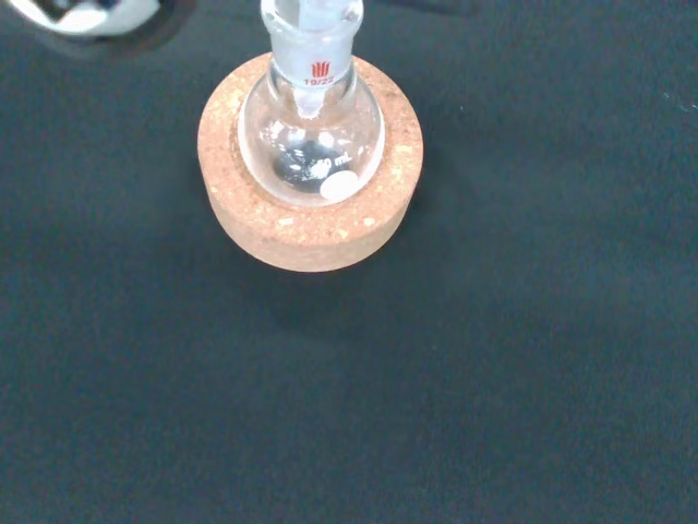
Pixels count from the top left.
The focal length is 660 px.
What's the distance from my viewpoint to the spot at pixel (72,251), in cm? Depth: 24.0 cm.
What's the distance from my viewpoint to the flask at (310,153), in cm? Depth: 21.4 cm.
What's the distance from my viewpoint to the spot at pixel (0,296), in cm? Depth: 23.3 cm.
What's the distance from my viewpoint to the spot at pixel (203,150), in cm? Depth: 22.6 cm.
